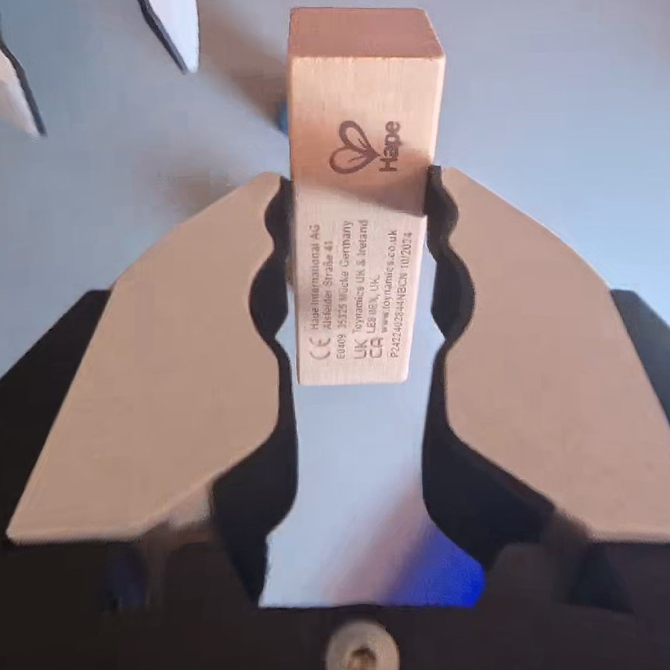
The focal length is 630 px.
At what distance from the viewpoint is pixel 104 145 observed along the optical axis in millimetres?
280

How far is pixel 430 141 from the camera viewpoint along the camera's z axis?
0.392ft

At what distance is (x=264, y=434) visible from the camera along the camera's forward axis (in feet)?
0.25

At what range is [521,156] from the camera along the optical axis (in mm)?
325

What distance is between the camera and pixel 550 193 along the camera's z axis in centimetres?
33.0

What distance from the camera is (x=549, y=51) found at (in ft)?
1.06
